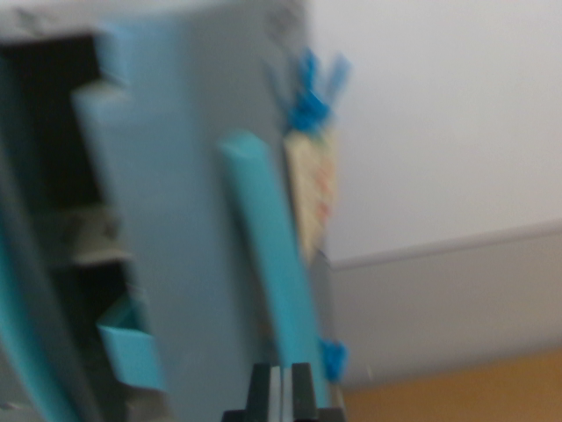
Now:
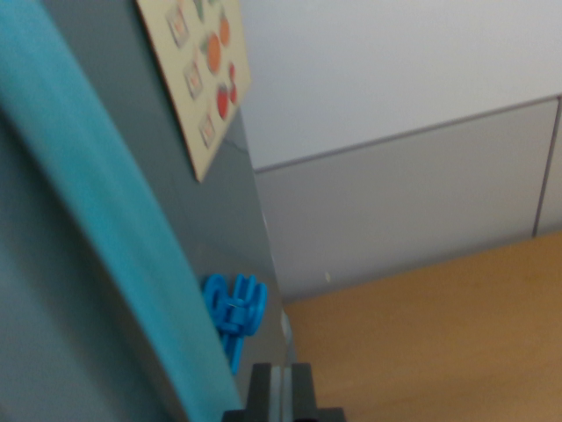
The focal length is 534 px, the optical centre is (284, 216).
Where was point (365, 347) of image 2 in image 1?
out of view
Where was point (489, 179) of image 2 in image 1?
[525, 315]
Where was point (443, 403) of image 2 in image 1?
out of view
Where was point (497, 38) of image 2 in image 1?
[531, 197]
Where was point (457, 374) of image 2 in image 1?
out of view
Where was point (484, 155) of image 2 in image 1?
[520, 292]
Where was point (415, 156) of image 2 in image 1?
[460, 287]
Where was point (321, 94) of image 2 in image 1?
[383, 229]
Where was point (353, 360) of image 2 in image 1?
out of view
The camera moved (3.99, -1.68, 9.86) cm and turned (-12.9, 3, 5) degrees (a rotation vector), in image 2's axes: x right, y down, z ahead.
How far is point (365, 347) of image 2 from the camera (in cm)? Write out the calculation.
Same point in image 1: out of view, so can't triangulate
Depth by eye ≈ 56.8 cm
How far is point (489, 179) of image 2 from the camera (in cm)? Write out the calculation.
Same point in image 1: (525, 315)
Lens distortion: small
With the camera's turn undone = (525, 315) rotated by (12.9, -3, -5) degrees = (492, 174)
Parallax in y = 174 − 179 = -5 px, too small to triangulate
Depth by eye ≈ 59.9 cm
